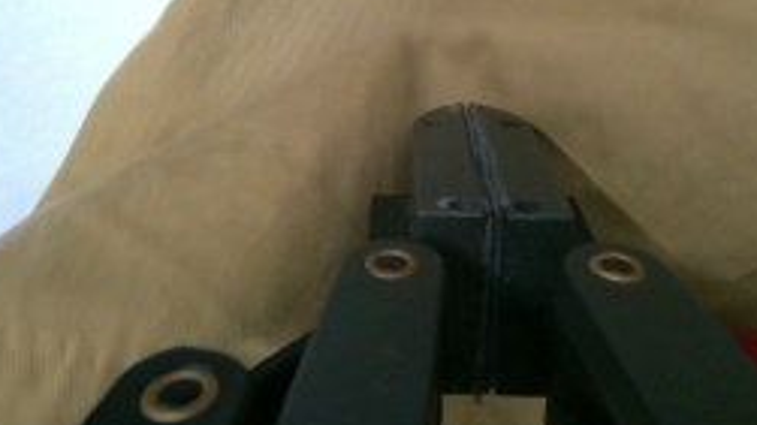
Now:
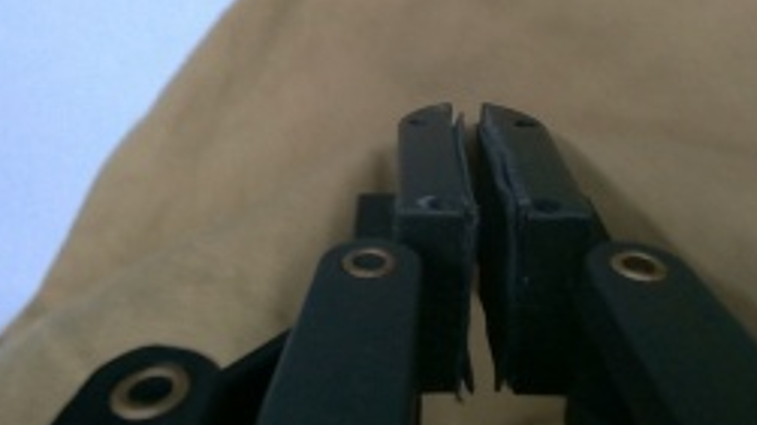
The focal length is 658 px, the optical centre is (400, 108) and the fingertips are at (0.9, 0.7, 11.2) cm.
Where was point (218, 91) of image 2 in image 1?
[228, 6]
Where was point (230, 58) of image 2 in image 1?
out of view
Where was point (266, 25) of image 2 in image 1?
out of view
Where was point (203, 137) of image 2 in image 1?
[211, 47]
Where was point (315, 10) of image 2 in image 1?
out of view
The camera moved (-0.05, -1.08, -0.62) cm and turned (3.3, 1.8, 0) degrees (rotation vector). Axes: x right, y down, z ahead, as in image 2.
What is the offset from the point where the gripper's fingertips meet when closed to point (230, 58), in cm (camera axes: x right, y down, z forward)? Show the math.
In image 1: out of view, so can't triangulate
Depth ≈ 13.5 cm
Right of the camera = (x - centre x) * depth / focal length = (230 - 400) * 13.5 / 658 = -3.5 cm
Down from the camera = (y - centre y) * depth / focal length = (58 - 108) * 13.5 / 658 = -1.0 cm
Offset = (right, down, depth) - fingertips = (-3.5, -1.0, 13.5) - (0.9, 0.7, 11.2) = (-4.4, -1.7, 2.3) cm
Would the fingertips close on that exact spot? no
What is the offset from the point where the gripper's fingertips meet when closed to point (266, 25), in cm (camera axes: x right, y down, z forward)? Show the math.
In image 1: out of view, so can't triangulate
Depth ≈ 14.1 cm
Right of the camera = (x - centre x) * depth / focal length = (266 - 400) * 14.1 / 658 = -2.9 cm
Down from the camera = (y - centre y) * depth / focal length = (25 - 108) * 14.1 / 658 = -1.8 cm
Offset = (right, down, depth) - fingertips = (-2.9, -1.8, 14.1) - (0.9, 0.7, 11.2) = (-3.8, -2.5, 2.9) cm
Would the fingertips close on that exact spot? no
